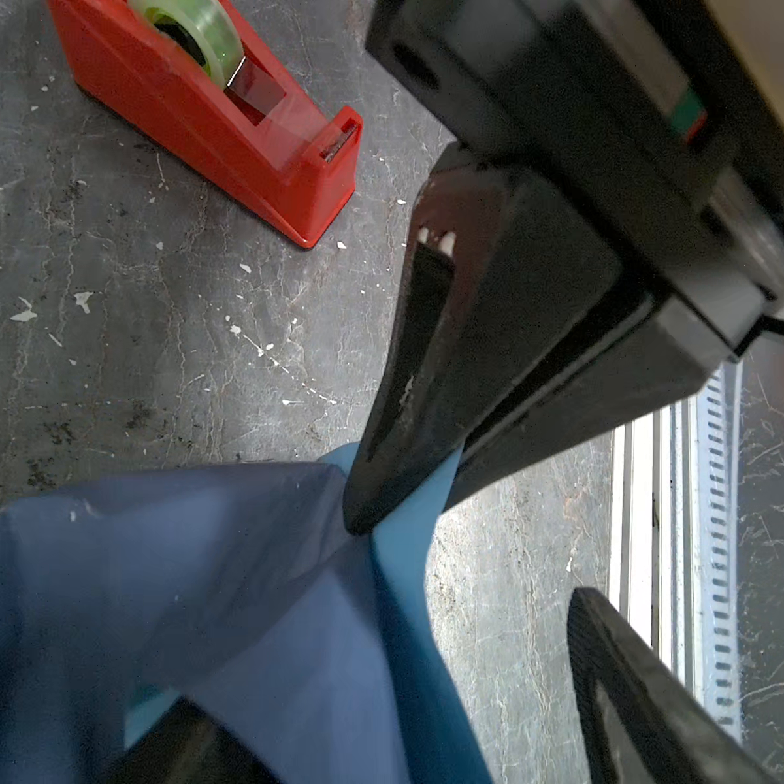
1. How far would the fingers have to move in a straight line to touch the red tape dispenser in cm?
25.2 cm
